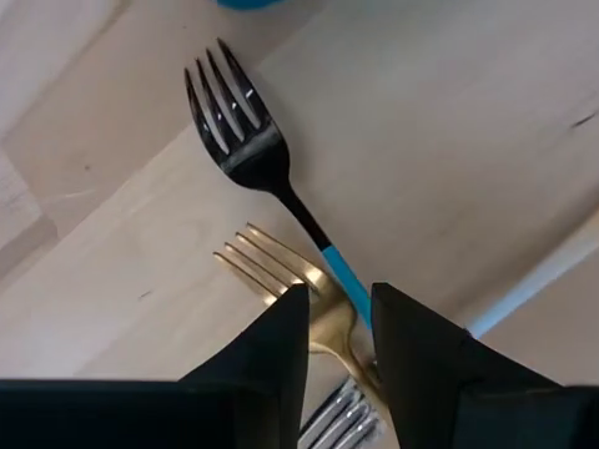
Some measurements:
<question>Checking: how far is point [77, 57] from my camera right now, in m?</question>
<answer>0.15</answer>
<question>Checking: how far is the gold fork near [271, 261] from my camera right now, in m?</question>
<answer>0.14</answer>
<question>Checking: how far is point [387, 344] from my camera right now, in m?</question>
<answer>0.09</answer>
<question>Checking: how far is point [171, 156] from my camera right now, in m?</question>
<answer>0.14</answer>
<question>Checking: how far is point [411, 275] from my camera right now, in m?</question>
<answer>0.13</answer>
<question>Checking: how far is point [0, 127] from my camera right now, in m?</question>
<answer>0.16</answer>
